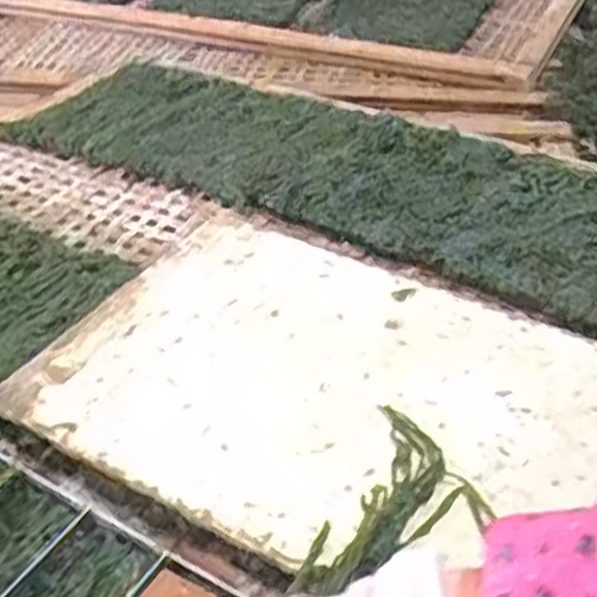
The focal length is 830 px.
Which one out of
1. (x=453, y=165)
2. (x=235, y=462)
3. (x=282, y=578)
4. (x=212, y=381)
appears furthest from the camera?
(x=453, y=165)

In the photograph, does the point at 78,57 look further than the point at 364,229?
Yes

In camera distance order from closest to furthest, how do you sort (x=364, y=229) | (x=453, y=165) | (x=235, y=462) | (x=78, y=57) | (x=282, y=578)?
(x=282, y=578)
(x=235, y=462)
(x=364, y=229)
(x=453, y=165)
(x=78, y=57)

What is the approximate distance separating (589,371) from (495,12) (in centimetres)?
86.7

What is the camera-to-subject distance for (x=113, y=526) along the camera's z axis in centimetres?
49.9

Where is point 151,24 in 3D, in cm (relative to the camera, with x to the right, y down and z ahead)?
(-22.6, -42.0, 127.9)

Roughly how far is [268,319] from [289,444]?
0.125m

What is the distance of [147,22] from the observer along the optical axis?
4.203ft

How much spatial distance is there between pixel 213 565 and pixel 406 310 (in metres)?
0.236

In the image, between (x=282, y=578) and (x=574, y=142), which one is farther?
(x=574, y=142)

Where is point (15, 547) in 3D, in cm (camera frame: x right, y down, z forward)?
(-16.3, 14.4, 49.3)

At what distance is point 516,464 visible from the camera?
1.695 ft

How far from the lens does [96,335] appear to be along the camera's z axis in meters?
0.628

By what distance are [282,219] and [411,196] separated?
4.78 inches

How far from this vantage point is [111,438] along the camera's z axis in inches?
21.51

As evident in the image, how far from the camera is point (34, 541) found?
0.494m

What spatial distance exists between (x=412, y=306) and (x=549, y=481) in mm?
176

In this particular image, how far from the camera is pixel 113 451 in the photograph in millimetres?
538

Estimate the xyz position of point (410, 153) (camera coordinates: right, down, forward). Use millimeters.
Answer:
(115, -149, 847)

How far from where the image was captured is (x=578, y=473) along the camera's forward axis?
50.5 centimetres

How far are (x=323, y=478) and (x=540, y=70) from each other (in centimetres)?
81.9

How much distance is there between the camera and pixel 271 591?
0.478m
